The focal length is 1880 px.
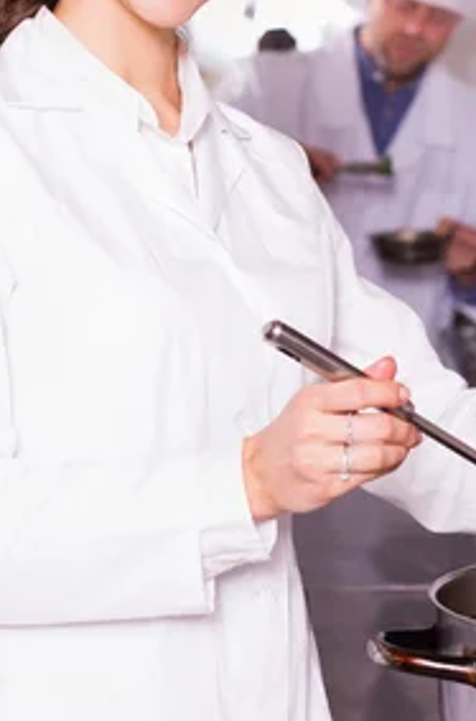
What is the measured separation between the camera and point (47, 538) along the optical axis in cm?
138

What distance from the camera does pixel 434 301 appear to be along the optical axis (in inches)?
181

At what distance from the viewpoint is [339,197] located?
15.4ft

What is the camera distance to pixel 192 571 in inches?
54.7

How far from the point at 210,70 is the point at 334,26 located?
0.34m

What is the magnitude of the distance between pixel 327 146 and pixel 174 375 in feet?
10.9

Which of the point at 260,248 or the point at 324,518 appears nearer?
the point at 260,248

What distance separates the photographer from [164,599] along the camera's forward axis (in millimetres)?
1404

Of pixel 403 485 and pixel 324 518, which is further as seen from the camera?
pixel 324 518

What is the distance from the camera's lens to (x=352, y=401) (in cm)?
127

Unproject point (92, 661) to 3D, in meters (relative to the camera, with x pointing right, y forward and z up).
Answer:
(-0.11, 1.51, -0.24)

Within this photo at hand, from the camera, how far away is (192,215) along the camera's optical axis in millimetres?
1602

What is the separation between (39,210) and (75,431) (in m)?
0.18

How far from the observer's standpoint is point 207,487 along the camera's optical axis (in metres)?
1.38

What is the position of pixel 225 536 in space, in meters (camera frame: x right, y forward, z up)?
(-0.01, 1.38, -0.13)

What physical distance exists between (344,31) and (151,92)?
316 cm

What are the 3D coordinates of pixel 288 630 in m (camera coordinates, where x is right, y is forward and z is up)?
(0.04, 1.59, -0.23)

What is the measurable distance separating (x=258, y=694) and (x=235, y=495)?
25 centimetres

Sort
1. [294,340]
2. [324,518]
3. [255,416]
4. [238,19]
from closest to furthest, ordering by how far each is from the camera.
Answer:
[294,340], [255,416], [324,518], [238,19]

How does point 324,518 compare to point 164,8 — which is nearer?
point 164,8

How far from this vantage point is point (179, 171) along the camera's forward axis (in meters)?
1.66

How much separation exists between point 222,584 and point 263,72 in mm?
3346

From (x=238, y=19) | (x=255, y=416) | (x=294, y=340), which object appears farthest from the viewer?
(x=238, y=19)
